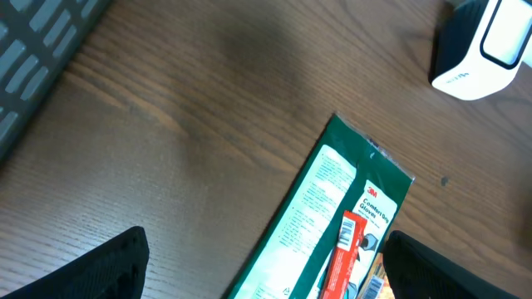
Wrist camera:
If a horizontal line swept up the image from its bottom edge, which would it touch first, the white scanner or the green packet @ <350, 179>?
the green packet
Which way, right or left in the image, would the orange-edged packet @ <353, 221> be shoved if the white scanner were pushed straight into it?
left
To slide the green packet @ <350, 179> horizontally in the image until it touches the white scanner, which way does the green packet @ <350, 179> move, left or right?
right
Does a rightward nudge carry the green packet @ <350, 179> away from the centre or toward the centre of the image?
away from the centre
